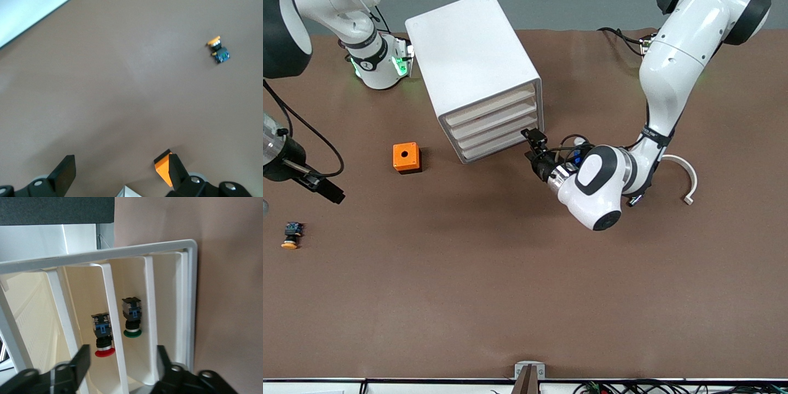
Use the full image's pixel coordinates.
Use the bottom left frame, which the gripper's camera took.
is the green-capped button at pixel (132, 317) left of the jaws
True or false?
False
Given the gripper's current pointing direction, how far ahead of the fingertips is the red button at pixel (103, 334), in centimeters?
~13.2 cm
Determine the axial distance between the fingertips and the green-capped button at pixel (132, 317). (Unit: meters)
~0.152 m
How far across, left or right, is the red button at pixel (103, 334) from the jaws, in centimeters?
Left 4.6 cm
